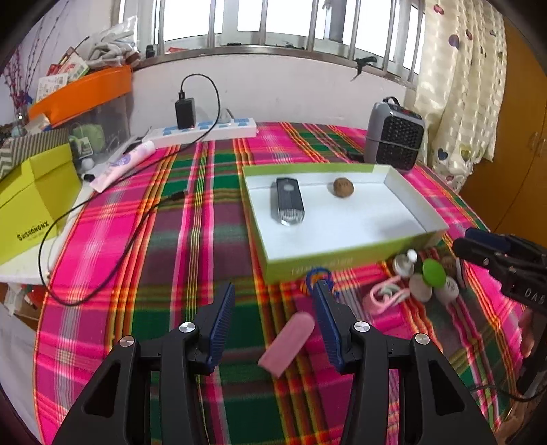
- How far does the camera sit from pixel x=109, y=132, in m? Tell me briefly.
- Measured from the camera, pixel x=109, y=132 is 0.340 m away.
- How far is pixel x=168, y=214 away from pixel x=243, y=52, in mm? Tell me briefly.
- In the real scene, pixel x=168, y=214 and pixel x=243, y=52 are separated by 481 mm, point to point.
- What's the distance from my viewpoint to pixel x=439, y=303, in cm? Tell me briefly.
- Pixel x=439, y=303 is at a depth of 16.4 cm.
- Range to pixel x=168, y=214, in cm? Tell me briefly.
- The distance between the lens and pixel x=168, y=214 is 23.1 cm.
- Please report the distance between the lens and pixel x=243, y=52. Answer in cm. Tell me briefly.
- The z-distance from the camera to pixel x=243, y=52 is 39.8 cm.
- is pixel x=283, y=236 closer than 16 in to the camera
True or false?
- true
